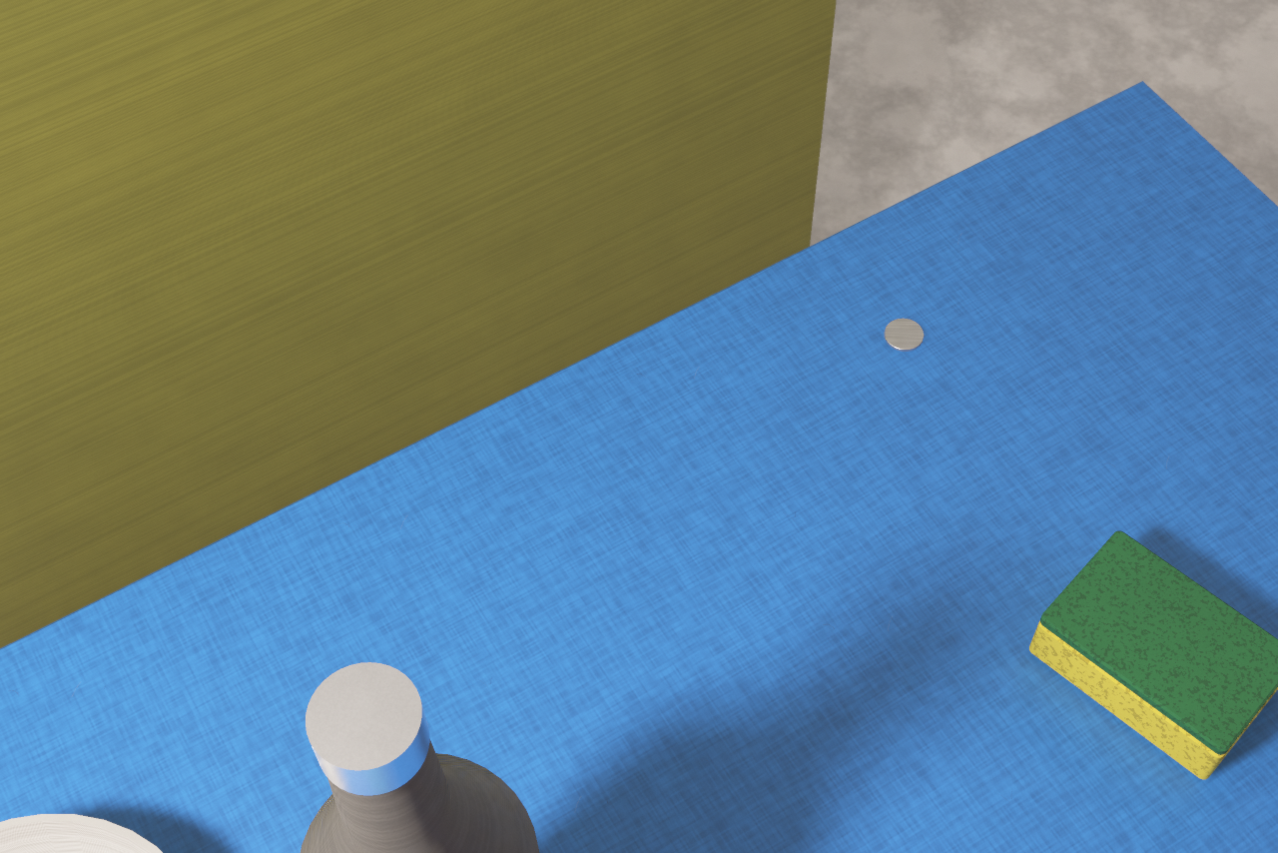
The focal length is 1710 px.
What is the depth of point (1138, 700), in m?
0.735
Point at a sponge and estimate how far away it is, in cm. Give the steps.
Location: (1159, 653)
Opposite edges: (1070, 583), (1252, 719)
Span in pixels = sqrt((1252 - 1070)**2 + (719 - 583)**2) = 227 px
Physical span ~ 9.4 cm
Depth = focal length * physical span / span in pixels = 1710 * 9.4 / 227 = 70.8 cm
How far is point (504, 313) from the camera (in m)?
1.328
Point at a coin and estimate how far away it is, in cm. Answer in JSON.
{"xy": [904, 335], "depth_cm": 87.5}
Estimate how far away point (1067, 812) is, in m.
0.736
